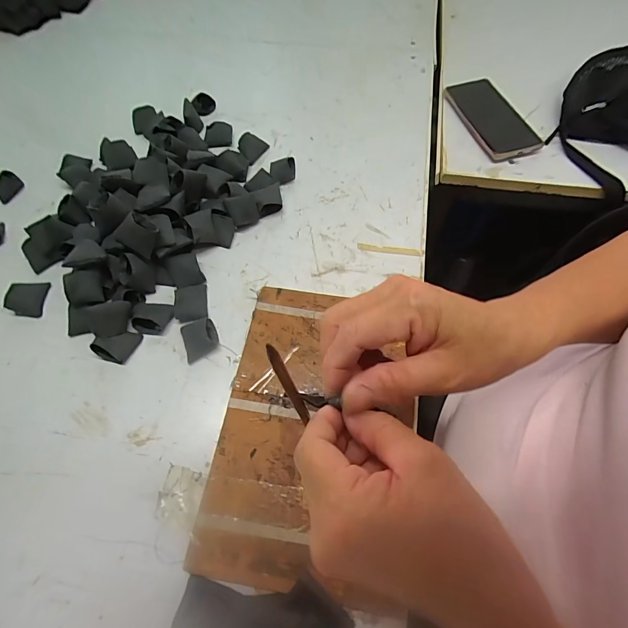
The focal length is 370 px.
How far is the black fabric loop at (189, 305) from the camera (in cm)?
41.1
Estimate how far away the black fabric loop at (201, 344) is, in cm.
39.2
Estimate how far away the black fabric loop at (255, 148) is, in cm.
52.1
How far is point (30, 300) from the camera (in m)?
0.410
